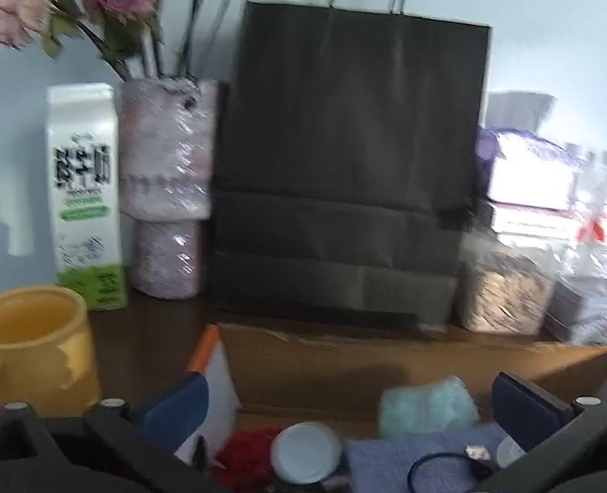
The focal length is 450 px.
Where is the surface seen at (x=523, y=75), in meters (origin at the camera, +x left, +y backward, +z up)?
(-0.274, -0.489, 0.223)

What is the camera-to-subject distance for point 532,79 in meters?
0.489

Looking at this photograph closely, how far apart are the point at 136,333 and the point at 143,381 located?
0.086 metres

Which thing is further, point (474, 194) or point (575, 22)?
point (575, 22)

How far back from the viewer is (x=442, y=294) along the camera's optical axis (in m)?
0.456

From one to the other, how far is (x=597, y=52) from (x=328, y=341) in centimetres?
53.1

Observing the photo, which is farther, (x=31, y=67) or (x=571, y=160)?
(x=31, y=67)

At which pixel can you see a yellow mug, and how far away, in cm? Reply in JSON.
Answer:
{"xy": [32, 352], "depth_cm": 23.7}

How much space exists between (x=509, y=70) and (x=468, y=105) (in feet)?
0.511

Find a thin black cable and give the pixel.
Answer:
[414,468]

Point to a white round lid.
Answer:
[306,451]

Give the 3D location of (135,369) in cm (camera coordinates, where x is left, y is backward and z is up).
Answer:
(14.7, -35.6, -10.3)

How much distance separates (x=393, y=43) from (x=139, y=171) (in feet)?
0.941

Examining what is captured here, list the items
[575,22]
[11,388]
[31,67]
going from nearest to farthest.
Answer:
[11,388] < [575,22] < [31,67]

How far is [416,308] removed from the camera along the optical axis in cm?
46.4

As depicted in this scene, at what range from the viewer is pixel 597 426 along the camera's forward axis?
0.235 ft

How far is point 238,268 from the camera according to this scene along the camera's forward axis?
1.559 ft

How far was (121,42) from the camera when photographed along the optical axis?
404 millimetres

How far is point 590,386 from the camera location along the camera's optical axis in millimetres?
303

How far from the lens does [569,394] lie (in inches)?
12.04
